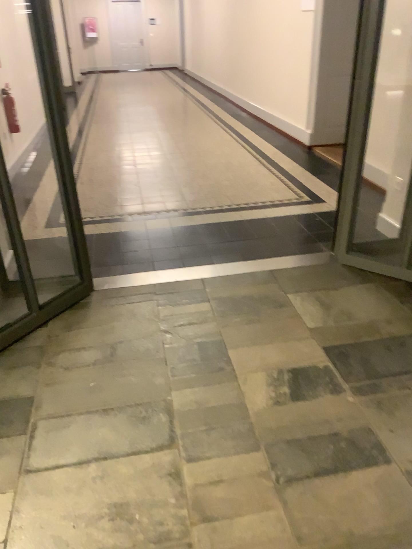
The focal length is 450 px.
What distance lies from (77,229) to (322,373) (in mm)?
1488

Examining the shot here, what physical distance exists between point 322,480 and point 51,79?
2085 millimetres

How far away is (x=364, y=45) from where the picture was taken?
2.45 m

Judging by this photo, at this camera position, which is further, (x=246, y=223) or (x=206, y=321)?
(x=246, y=223)

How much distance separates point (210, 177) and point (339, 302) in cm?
250

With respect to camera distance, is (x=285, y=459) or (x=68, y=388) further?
(x=68, y=388)

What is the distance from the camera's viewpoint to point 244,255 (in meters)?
3.17

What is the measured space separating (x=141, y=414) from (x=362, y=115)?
6.64ft

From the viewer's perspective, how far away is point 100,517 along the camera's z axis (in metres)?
1.49

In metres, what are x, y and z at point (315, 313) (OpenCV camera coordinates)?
(0.61, 0.25, 2.50)

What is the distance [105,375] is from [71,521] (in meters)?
0.70

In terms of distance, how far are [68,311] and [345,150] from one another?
188 cm

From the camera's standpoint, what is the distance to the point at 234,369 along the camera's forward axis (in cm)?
210

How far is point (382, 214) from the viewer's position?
138 inches

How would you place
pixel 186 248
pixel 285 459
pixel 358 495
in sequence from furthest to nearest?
pixel 186 248
pixel 285 459
pixel 358 495

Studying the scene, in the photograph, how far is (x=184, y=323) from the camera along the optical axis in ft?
8.07

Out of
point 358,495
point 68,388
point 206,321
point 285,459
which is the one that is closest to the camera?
point 358,495

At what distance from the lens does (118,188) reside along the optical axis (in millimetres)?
4500

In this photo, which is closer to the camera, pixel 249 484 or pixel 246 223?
pixel 249 484

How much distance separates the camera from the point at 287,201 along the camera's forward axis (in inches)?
166

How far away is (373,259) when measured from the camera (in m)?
3.00

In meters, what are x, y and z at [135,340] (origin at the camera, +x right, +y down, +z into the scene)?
(-0.36, 0.37, 2.34)

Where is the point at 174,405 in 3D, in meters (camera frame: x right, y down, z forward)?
(-0.13, 0.58, 1.91)
